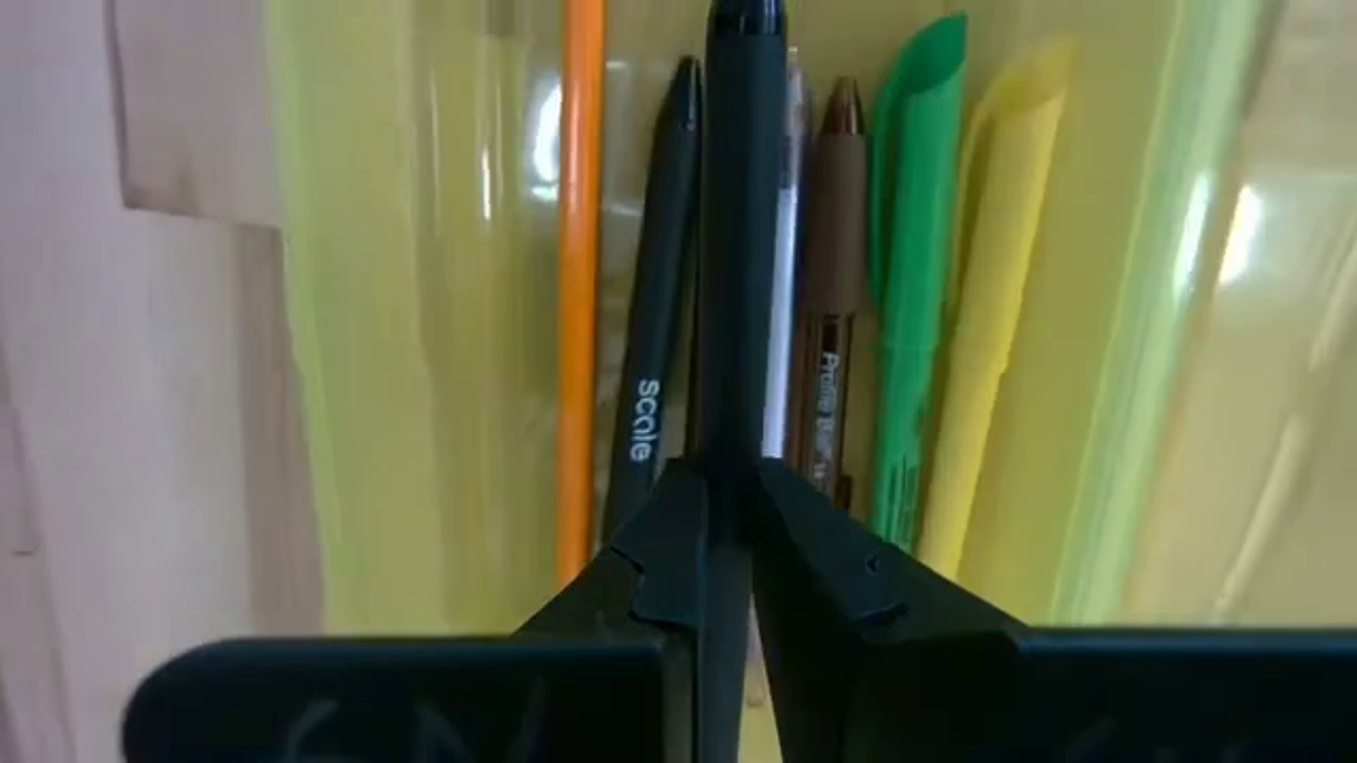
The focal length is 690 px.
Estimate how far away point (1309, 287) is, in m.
0.146
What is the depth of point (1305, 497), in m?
0.158
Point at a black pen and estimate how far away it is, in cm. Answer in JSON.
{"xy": [675, 149], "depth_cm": 13.6}
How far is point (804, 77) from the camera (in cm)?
13.8
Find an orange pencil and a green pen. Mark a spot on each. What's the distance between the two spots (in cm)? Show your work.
Orange pencil: at (582, 77), depth ≈ 13.5 cm
Green pen: at (917, 115), depth ≈ 12.9 cm
Offset across the image ≈ 6.4 cm
Depth offset = 13.5 − 12.9 = 0.6 cm
Straight-line distance = √(offset across the image² + depth offset²) = √(6.4² + 0.6²) = 6.4 cm
